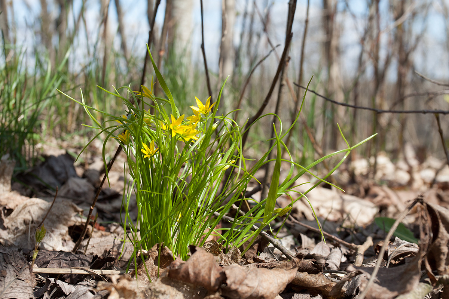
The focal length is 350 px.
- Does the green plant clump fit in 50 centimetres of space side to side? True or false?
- True.
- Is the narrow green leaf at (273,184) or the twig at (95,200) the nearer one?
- The narrow green leaf.
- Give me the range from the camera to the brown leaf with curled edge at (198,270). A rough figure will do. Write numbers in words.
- Twenty-six centimetres.
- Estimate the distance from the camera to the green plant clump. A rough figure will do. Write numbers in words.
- Thirty-three centimetres.
